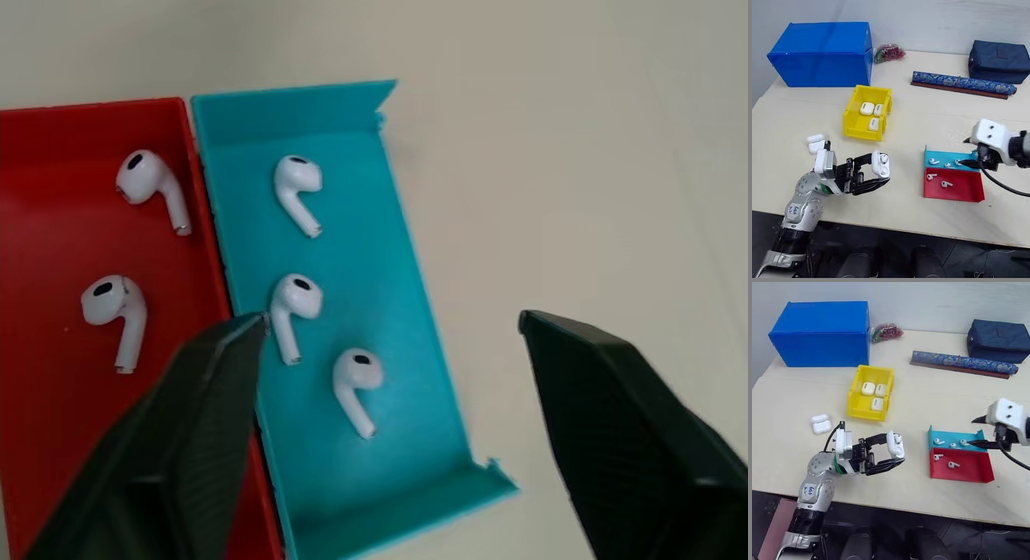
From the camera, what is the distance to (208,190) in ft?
0.594

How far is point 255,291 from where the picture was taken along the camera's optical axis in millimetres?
199

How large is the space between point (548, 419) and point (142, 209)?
0.173 meters

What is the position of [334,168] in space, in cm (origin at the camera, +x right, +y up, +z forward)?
(-1.6, 5.4, 22.3)

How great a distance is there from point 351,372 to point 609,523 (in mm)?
132

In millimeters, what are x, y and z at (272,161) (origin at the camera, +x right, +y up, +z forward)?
(-44, 55, 213)

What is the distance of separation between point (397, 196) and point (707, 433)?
0.607 feet

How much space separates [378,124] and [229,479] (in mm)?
190

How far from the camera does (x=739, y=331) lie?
0.878 feet

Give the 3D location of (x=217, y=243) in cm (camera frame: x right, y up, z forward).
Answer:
(-5.9, 1.4, 18.2)

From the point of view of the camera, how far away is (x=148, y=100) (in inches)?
6.39

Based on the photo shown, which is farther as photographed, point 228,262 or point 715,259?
point 715,259

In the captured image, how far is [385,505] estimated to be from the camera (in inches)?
7.61

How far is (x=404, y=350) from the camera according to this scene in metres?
0.214

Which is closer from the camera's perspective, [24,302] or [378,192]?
[24,302]

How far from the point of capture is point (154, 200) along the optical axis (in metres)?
0.192

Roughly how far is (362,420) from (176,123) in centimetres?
14.1

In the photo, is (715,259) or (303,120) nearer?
(303,120)

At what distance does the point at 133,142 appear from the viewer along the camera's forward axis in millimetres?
179

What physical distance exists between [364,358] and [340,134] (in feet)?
0.358

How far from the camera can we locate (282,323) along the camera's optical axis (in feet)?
0.634
